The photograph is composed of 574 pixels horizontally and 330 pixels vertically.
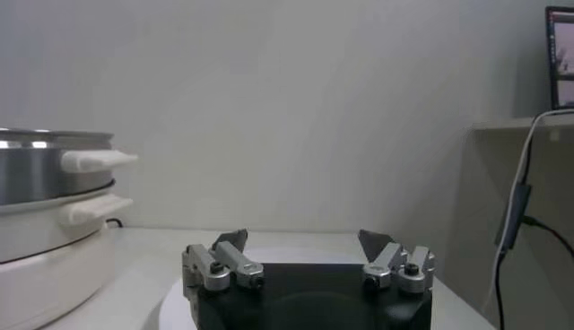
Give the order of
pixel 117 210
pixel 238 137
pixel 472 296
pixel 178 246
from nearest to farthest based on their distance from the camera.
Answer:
pixel 117 210, pixel 178 246, pixel 238 137, pixel 472 296

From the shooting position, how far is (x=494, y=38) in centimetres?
68.0

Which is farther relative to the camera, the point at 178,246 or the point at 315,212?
the point at 315,212

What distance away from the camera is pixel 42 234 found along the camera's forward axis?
0.316m

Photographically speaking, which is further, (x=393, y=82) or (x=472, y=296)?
(x=472, y=296)

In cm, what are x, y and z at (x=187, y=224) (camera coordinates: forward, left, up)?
(69.7, 24.3, -13.9)

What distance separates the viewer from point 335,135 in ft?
2.257

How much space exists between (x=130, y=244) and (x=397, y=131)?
636 mm

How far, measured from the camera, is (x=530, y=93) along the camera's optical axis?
27.64 inches

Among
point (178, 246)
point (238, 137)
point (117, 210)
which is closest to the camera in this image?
point (117, 210)

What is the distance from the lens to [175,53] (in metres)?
0.649

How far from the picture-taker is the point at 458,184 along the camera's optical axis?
0.719m

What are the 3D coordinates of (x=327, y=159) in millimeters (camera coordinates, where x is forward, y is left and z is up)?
(694, -88, 17)

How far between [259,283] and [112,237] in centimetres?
61.6

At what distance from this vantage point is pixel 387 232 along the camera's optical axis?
0.723m

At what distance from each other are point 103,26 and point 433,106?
76.7 centimetres

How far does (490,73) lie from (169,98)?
74.9 centimetres

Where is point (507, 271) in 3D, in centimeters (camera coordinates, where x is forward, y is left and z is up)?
(75.7, -56.5, -27.3)

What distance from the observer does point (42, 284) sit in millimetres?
317

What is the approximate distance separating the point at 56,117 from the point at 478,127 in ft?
3.192

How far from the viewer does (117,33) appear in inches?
25.16

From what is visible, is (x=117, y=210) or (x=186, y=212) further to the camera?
(x=186, y=212)

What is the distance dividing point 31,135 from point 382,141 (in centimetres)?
62.6
